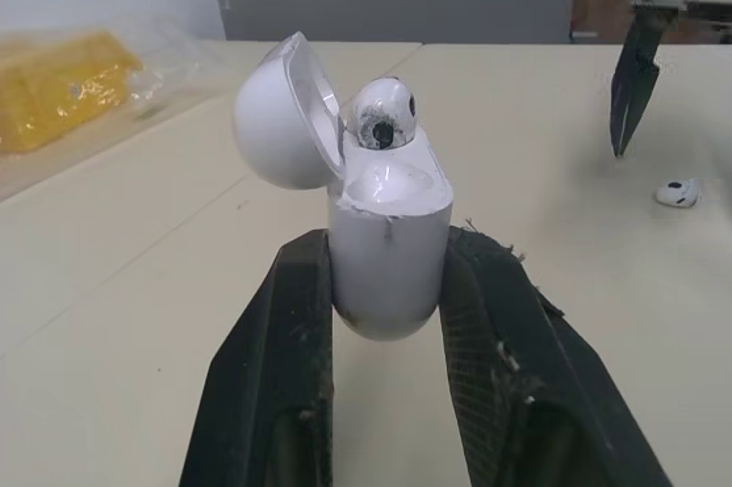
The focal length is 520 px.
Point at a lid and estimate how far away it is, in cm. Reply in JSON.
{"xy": [287, 124], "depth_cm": 7.5}
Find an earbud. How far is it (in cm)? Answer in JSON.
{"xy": [384, 121], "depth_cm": 8.0}
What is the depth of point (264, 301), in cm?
7.2
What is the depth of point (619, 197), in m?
0.297
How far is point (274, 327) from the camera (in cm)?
6.7
